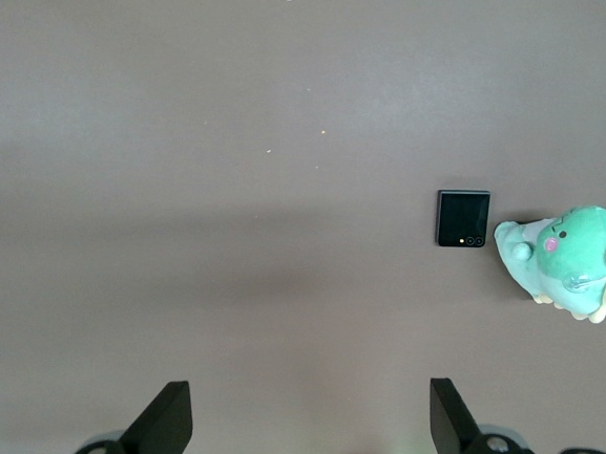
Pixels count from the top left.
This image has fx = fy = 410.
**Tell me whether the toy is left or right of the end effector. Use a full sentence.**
From the hand's current position, the toy is to the right.

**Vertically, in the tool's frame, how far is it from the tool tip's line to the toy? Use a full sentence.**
In the wrist view, the vertical jog that puts the tool tip in line with the toy is 0.4 cm up.

